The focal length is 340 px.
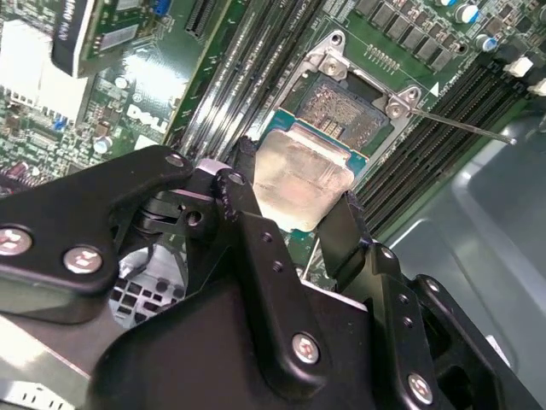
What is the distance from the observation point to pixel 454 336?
9.5 cm

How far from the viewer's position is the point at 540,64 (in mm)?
182

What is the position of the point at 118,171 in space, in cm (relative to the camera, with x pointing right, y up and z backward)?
(-3.9, 0.8, -8.6)

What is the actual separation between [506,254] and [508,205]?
30 mm

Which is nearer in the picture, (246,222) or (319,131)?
(246,222)

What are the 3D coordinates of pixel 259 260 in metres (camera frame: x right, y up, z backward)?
(-0.003, -0.013, -0.077)

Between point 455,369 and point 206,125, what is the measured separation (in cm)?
17.5

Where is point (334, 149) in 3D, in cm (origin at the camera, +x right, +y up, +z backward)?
(2.6, 2.2, -14.0)

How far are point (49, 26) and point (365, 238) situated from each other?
19.7 cm

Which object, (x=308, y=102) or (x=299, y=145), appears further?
(x=308, y=102)

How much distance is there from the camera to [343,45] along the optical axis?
7.17 inches

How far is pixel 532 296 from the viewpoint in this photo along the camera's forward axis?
154 mm

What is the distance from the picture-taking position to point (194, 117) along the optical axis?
0.204 m

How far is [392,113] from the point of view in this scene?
0.198m

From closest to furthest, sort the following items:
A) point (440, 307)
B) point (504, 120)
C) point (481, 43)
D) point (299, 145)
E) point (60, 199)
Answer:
point (60, 199) < point (440, 307) < point (299, 145) < point (481, 43) < point (504, 120)

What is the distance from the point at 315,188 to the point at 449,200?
5.00 inches

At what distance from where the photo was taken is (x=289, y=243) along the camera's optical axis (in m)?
0.264

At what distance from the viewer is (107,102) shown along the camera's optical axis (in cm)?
20.4

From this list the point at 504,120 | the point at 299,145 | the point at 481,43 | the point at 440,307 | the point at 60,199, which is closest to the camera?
the point at 60,199

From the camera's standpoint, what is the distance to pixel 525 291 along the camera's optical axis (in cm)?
15.7

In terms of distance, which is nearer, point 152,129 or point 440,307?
point 440,307

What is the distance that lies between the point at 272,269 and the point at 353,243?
6.0 centimetres
